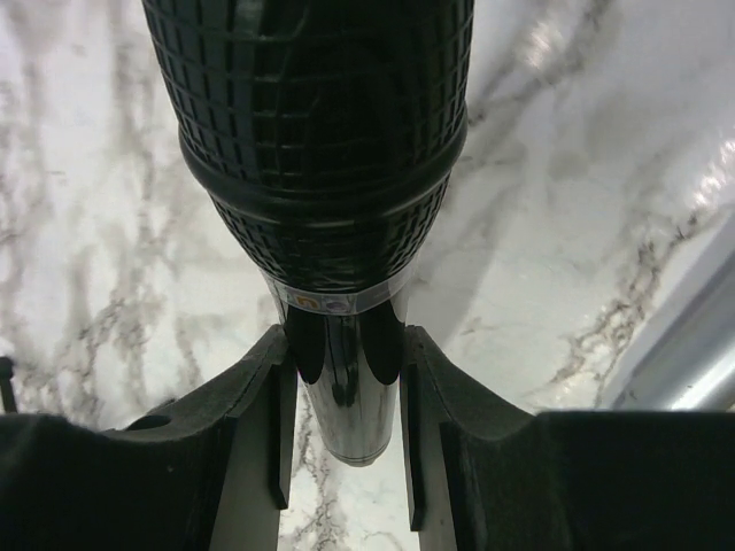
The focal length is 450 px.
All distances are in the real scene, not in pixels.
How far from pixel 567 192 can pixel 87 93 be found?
0.932ft

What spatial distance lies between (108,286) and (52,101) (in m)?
0.127

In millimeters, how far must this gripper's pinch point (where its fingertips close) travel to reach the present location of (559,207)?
118

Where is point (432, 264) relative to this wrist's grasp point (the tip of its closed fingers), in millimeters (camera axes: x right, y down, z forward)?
(38, -27, 84)

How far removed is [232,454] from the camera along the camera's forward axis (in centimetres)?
6.9

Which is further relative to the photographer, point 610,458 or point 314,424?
point 314,424

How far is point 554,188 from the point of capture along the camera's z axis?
201 mm

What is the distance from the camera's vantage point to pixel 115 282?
32.1 cm

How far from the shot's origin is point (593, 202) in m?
0.197

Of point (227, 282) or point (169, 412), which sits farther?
point (227, 282)

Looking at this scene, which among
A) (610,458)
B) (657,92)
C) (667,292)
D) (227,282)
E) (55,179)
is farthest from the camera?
(55,179)

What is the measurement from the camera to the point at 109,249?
1.025 ft

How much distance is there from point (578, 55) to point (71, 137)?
0.301m

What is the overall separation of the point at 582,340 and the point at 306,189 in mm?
196

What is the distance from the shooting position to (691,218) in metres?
0.186

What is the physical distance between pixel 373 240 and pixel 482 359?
0.185 m

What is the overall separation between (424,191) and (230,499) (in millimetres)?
56

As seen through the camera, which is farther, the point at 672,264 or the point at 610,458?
the point at 672,264

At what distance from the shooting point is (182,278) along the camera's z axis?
0.297 meters

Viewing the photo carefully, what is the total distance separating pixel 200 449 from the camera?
2.26 inches

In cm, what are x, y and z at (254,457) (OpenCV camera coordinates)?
(-2.1, 3.3, 8.2)

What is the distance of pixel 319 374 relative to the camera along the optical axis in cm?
12.2

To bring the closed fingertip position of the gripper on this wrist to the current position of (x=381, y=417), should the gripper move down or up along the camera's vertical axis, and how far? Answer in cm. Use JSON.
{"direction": "down", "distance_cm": 2.6}

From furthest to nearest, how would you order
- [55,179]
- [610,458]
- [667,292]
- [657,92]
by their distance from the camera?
[55,179], [667,292], [657,92], [610,458]

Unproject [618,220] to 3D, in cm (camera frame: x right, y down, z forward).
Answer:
(10.9, -2.5, 19.6)

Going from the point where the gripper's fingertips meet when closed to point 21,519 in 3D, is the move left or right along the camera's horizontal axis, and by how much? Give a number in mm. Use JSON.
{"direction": "left", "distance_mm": 19}

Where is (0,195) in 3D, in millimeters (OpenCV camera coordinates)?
(-278, -62, 335)
